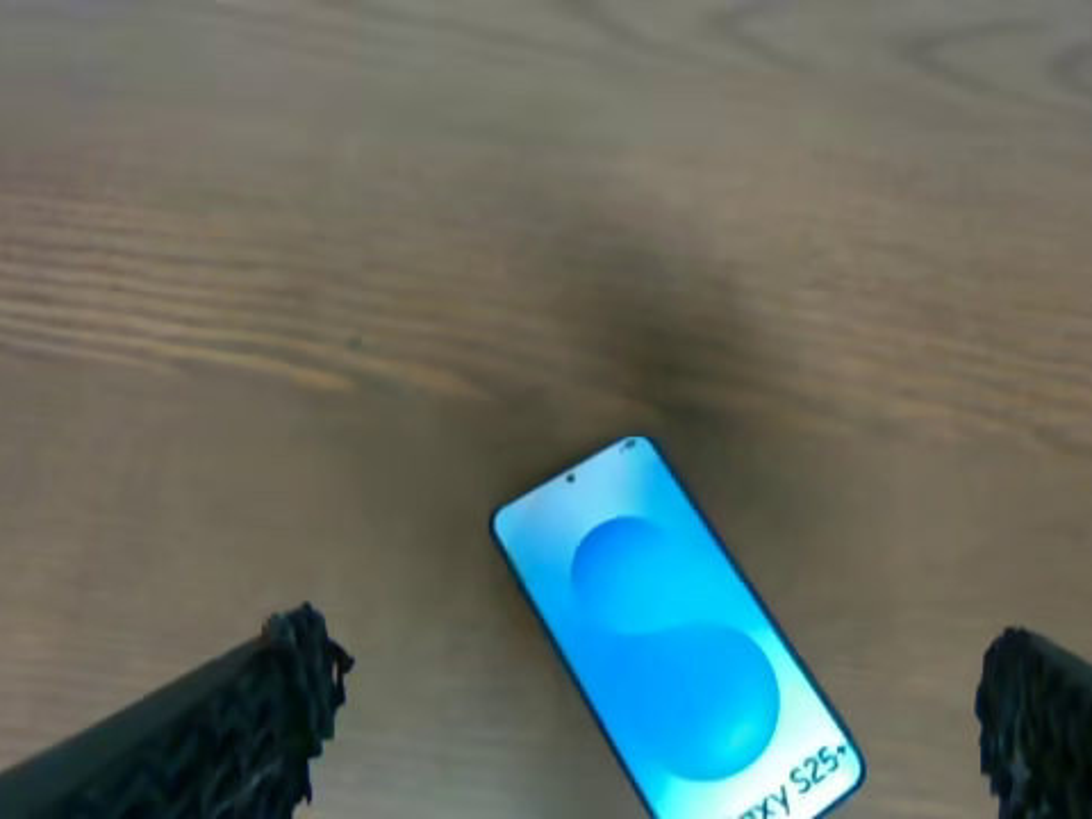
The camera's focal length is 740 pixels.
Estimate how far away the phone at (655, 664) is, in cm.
27.3
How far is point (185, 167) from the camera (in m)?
0.350
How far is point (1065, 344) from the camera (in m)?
0.355
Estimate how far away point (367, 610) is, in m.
0.277
